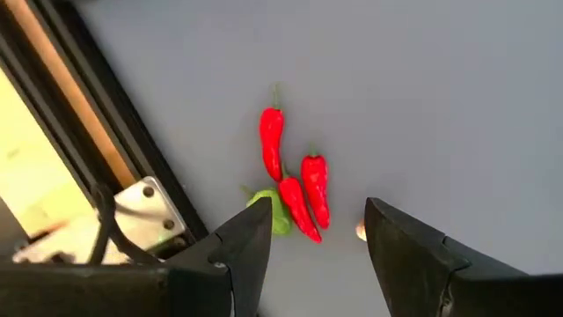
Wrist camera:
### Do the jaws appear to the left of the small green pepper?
no

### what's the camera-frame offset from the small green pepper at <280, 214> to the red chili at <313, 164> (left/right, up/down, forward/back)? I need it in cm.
right 2.5, up 4.0 and back 1.4

